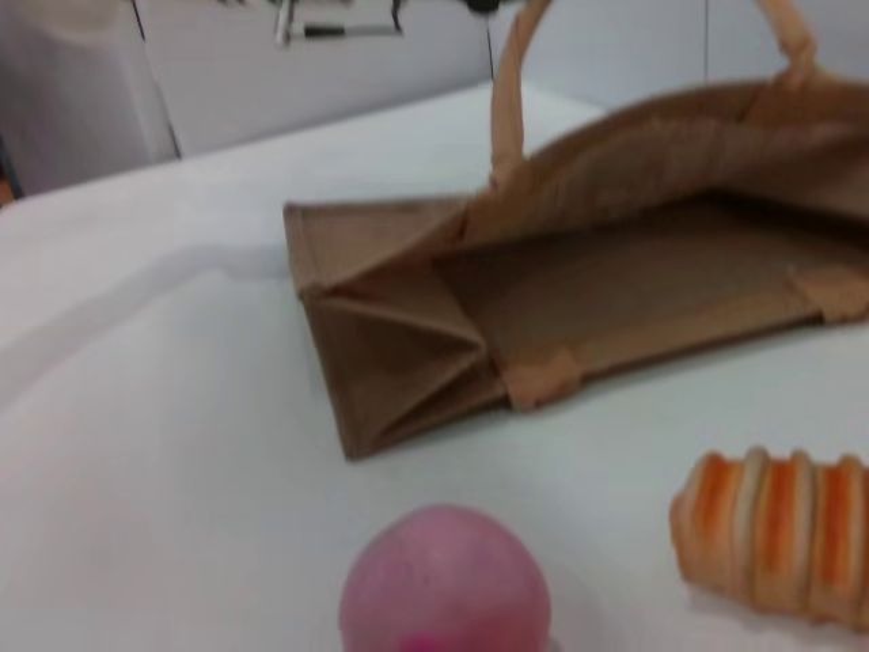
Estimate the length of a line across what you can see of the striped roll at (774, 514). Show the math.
Actual size ≈ 5.5 cm
Edges: (765, 612), (780, 458)
Size in pixels = √((780 - 765)² + (612 - 458)²) = 155 px
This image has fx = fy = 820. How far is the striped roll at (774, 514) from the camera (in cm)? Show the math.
Depth = focal length × actual size / size in pixels = 820 × 5.5 / 155 = 29.1 cm
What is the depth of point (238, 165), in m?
0.84
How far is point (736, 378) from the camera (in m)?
0.43
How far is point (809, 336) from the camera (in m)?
0.45
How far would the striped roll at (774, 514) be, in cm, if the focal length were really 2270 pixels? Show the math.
Depth = focal length × actual size / size in pixels = 2270 × 5.5 / 155 = 80.5 cm
